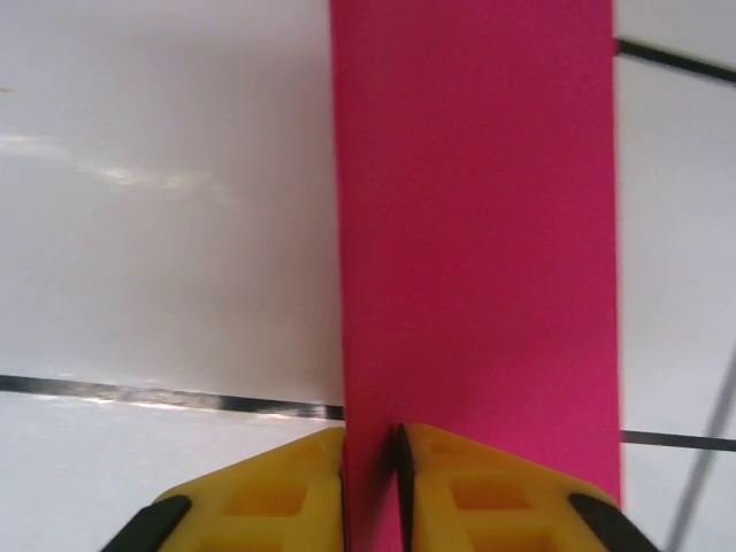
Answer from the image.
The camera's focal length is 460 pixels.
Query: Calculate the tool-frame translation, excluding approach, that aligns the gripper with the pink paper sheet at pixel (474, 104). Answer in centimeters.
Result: 2.2 to the right / 6.2 up
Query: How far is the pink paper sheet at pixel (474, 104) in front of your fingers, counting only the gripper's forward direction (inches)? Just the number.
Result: 1.6
